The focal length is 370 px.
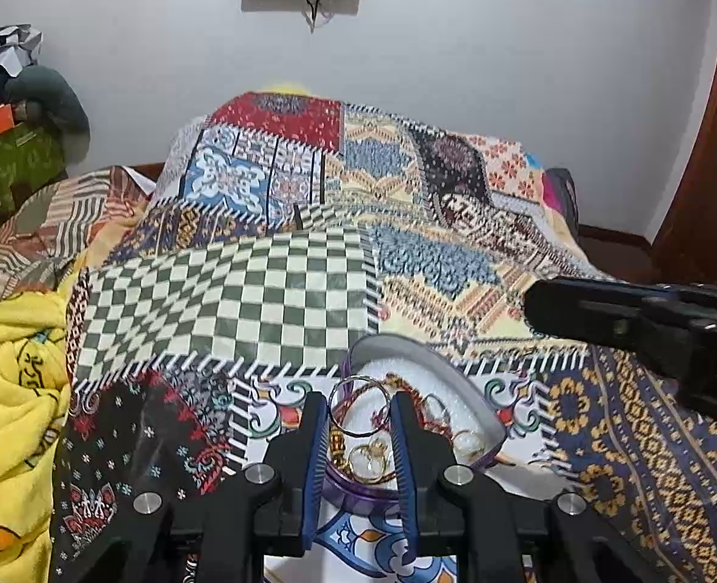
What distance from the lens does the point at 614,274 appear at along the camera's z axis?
1585mm

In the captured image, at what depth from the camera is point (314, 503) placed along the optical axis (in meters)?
0.075

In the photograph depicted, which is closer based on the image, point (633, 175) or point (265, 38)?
point (265, 38)

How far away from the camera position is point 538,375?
0.785ft

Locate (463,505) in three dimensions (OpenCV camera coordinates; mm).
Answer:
(22, 44, 67)

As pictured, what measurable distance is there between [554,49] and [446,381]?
161.7 cm

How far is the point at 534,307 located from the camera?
0.373ft

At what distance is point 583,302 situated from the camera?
9.7cm

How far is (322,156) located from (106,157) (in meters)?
1.288

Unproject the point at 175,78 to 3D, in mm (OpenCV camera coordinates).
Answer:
(-703, -830, 1142)

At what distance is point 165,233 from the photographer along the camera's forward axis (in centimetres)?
41.7

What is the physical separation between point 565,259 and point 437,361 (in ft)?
1.496

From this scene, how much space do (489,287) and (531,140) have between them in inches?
58.86

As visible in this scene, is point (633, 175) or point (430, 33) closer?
point (430, 33)

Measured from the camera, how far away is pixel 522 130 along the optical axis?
1411 millimetres

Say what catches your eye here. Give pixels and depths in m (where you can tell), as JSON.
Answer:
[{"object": "thin hoop", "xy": [358, 411]}, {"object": "purple box", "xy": [472, 399], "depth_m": 0.201}]

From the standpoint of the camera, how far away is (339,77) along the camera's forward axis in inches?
48.94

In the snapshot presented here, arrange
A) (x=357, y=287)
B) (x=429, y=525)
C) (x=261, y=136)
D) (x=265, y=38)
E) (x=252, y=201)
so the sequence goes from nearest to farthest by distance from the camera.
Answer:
(x=429, y=525) → (x=357, y=287) → (x=252, y=201) → (x=261, y=136) → (x=265, y=38)
